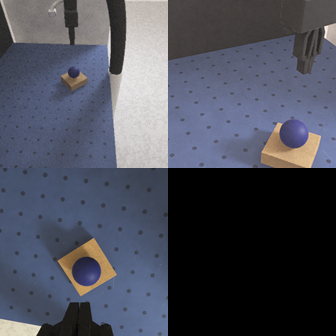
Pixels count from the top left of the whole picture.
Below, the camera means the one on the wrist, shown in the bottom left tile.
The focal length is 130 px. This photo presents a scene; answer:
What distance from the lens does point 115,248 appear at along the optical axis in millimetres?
367

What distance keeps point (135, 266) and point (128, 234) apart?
92 mm

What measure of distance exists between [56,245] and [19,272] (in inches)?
5.36

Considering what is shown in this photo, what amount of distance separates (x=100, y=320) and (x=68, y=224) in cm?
29.0

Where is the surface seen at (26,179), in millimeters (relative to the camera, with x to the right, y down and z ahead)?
(-153, -195, 364)

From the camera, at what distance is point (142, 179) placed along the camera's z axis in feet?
1.132

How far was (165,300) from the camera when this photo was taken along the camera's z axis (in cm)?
37.2

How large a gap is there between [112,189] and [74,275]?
0.244m

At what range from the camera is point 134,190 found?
1.145 feet

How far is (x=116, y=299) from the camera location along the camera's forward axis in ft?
1.249

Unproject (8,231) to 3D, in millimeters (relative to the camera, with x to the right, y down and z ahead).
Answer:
(-213, -57, 382)

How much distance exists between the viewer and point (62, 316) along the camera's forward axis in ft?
1.301

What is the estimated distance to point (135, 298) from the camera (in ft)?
1.237

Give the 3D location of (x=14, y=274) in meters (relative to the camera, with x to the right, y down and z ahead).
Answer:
(-0.203, 0.064, 0.393)

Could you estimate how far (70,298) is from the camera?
389 mm

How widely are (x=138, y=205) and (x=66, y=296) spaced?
31.9 centimetres

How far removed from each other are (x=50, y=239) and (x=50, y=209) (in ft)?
0.258

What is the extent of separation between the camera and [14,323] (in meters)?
1.335
